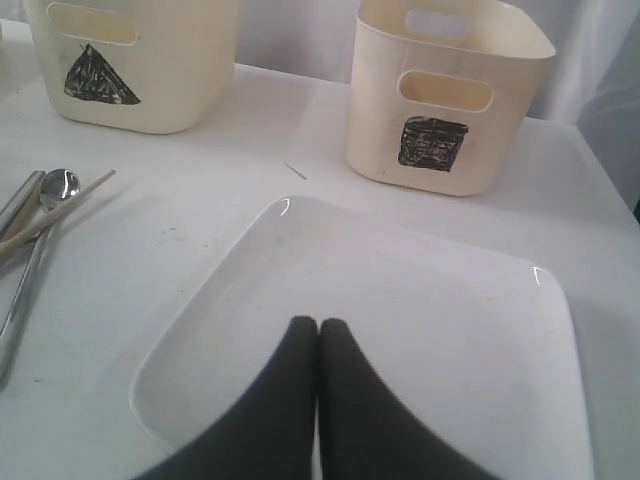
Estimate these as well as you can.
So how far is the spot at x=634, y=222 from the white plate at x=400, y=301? That's roughly 29.1 cm.
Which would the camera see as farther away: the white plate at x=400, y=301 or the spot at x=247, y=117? Looks like the spot at x=247, y=117.
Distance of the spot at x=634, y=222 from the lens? Roughly 49.7 cm.
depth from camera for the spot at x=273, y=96 67.1 cm, roughly.
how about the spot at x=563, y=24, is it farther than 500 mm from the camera yes
